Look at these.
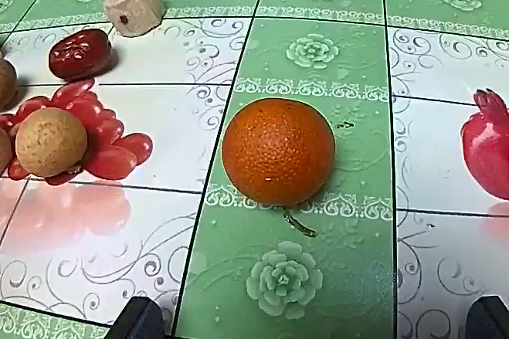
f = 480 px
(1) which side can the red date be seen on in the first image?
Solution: Left.
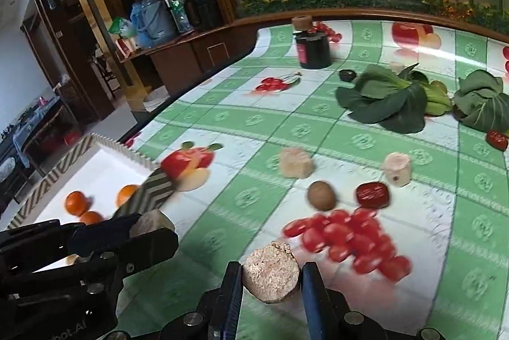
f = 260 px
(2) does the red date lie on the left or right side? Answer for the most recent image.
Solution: Right.
